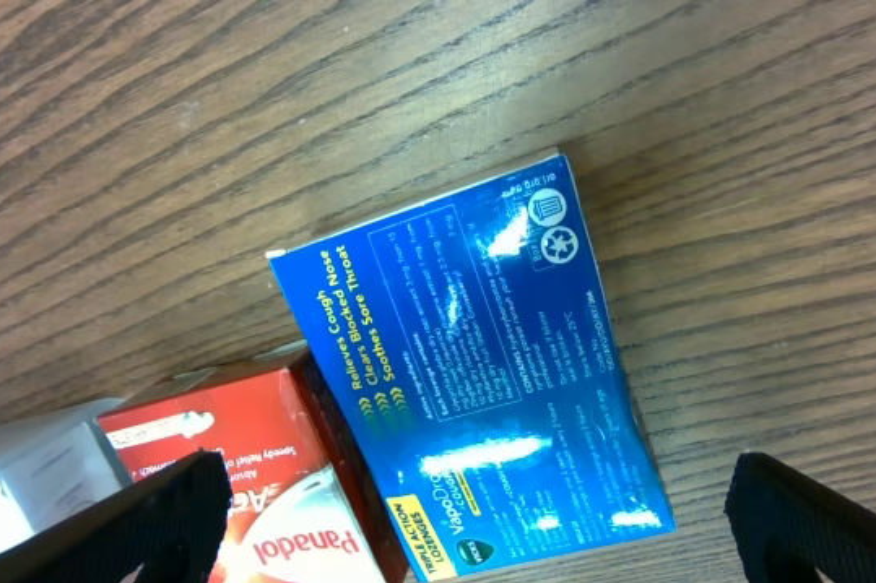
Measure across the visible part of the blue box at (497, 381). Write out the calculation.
True size ≈ 7.5 cm
Opposite edges: (352, 430), (613, 343)
Size in pixels = sqrt((613 - 352)^2 + (430 - 343)^2) = 275 px
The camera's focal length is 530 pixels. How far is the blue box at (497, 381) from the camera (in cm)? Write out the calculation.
Distance from the camera = focal length * true size / size in pixels = 530 * 7.5 / 275 = 14.5 cm
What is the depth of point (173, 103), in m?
0.16
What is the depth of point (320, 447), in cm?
15.4
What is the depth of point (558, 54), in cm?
14.0
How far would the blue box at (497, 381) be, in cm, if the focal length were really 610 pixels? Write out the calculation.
Distance from the camera = focal length * true size / size in pixels = 610 * 7.5 / 275 = 16.6 cm
